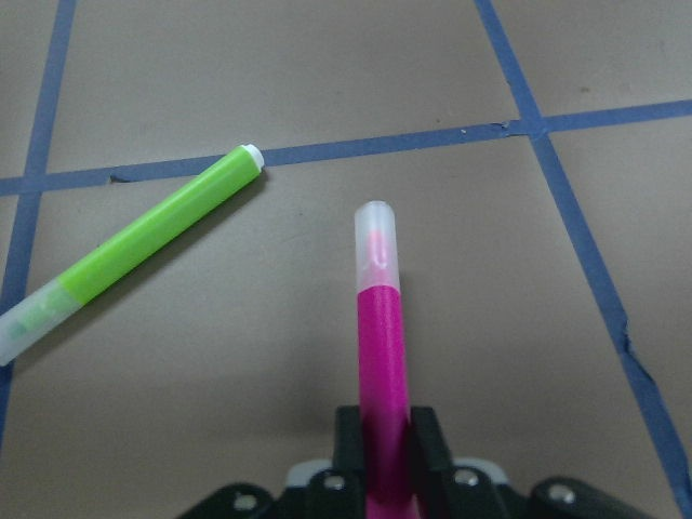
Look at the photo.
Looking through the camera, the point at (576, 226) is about 221 mm away.
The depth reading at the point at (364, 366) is 155 mm.
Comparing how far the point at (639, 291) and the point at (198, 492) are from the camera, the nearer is the point at (198, 492).
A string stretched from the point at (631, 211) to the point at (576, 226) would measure 27 mm.
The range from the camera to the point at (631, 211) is 224 mm.
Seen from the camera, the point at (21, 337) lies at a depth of 189 mm.
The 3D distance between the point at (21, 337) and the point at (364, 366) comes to 133 mm.
